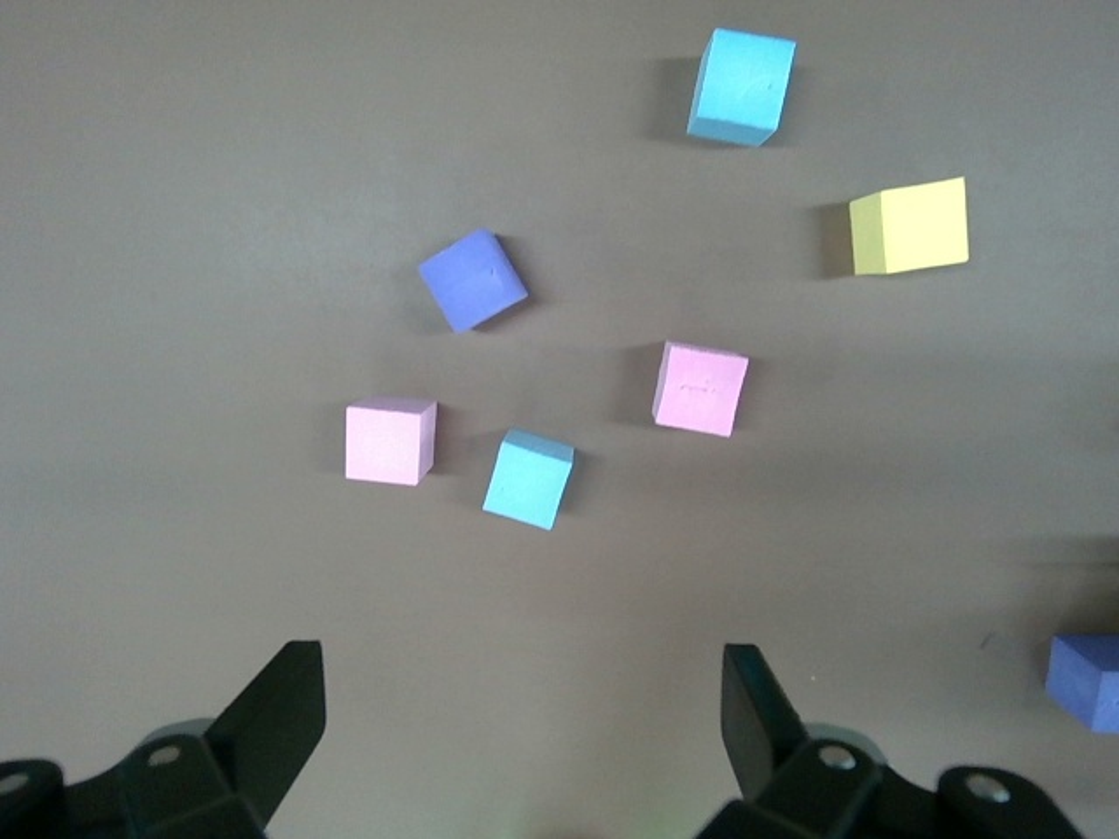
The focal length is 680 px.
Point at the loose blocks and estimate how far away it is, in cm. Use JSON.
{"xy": [700, 387], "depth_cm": 53.2}
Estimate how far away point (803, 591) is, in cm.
62.5
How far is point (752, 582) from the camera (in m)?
0.625
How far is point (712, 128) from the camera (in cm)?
52.2
